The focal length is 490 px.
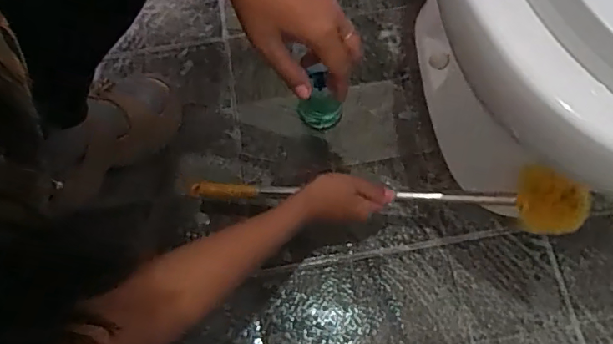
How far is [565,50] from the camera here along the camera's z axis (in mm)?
338

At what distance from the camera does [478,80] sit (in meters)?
0.41

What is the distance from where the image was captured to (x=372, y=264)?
67.7 cm

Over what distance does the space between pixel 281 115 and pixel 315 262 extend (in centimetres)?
23.7

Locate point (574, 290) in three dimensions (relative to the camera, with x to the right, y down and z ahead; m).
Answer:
(0.355, 0.157, 0.654)

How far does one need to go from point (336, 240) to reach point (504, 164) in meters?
0.26

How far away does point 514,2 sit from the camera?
36.8 centimetres

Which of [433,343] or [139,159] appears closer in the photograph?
[433,343]

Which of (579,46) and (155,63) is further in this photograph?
(155,63)

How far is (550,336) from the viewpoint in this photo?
0.63 meters

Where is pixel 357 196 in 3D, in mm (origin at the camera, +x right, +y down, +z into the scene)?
(59, 29, 578)

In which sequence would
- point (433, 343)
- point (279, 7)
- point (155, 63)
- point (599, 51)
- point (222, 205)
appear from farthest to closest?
point (155, 63), point (222, 205), point (433, 343), point (279, 7), point (599, 51)

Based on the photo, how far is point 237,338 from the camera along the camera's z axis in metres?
0.65

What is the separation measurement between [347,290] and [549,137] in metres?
0.38

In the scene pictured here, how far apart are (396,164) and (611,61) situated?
0.43m

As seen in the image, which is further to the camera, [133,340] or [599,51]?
[133,340]

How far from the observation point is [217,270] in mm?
471

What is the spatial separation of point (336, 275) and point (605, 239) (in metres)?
0.37

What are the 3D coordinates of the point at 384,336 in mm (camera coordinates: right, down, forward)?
(102, 215, 646)

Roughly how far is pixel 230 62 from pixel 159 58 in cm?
12.4

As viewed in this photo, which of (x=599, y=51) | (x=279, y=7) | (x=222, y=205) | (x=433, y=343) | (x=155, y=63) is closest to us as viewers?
(x=599, y=51)

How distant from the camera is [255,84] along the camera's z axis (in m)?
0.79

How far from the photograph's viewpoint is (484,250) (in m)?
0.68
